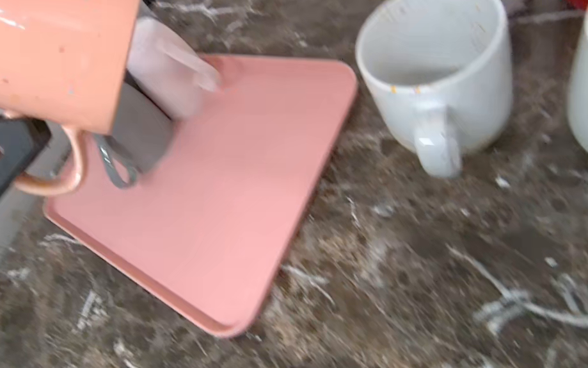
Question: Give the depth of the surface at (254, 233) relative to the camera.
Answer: approx. 39.9 centimeters

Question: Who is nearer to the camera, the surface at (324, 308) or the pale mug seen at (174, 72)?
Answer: the surface at (324, 308)

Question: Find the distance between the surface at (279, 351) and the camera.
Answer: approx. 34.6 centimeters

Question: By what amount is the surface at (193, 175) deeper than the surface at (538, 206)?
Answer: approx. 14.0 centimeters

